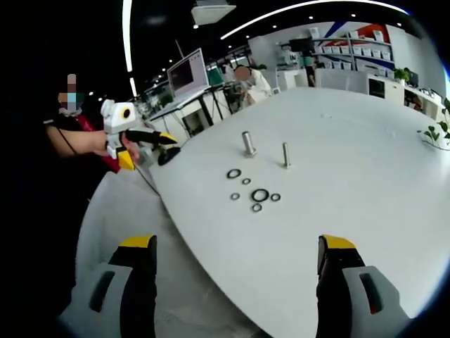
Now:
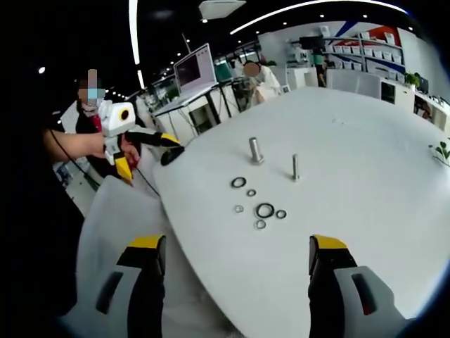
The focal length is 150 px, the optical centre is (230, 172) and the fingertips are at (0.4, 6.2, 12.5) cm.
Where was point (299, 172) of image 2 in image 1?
[290, 160]
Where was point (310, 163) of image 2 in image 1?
[301, 153]
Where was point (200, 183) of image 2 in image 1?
[197, 177]
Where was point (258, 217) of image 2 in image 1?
[254, 202]
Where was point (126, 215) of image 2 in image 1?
[127, 209]
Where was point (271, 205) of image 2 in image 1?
[265, 190]
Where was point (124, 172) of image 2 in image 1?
[127, 164]
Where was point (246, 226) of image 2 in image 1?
[242, 210]
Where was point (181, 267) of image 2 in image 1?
[186, 262]
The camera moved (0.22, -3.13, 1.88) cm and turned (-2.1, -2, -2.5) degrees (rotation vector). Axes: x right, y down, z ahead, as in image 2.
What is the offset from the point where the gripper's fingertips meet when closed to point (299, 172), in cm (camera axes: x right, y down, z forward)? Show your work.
In image 1: (290, 160)
Lens distortion: small
Without the rotation = (290, 160) rotated by (2.1, 2, 2.5) degrees = (297, 157)
Parallax in y = 157 − 172 = -15 px
Pixels from centre = 157 − 172 = -15 px
Depth = (focal length × move down − pixels from centre × move ahead) / parallax = (150 × (-3.13) − (-15) × 1.88) / (-15) = (-469.5 − (-28.2)) / (-15) = -441.3 / (-15) = 29.4 cm
Right of the camera ≈ 14.7 cm
Down from the camera ≈ 0.0 cm
Offset = (right, down, depth) − fingertips = (14.7, 0.0, 29.4) − (0.4, 6.2, 12.5) = (14.3, -6.2, 16.9) cm
Between the fingers? no
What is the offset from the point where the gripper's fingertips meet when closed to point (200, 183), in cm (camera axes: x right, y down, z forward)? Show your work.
In image 1: (197, 177)
Lens distortion: small
Without the rotation = (197, 177) rotated by (2.1, 2, 2.5) degrees = (202, 170)
Parallax in y = 170 − 183 = -13 px
Pixels from centre = 170 − 172 = -2 px
Depth = (focal length × move down − pixels from centre × move ahead) / parallax = (150 × (-3.13) − (-2) × 1.88) / (-13) = (-469.5 − (-3.76)) / (-13) = -465.74 / (-13) = 35.8 cm
Right of the camera ≈ -7.2 cm
Down from the camera ≈ 2.8 cm
Offset = (right, down, depth) − fingertips = (-7.2, 2.8, 35.8) − (0.4, 6.2, 12.5) = (-7.6, -3.4, 23.3) cm
Between the fingers? no
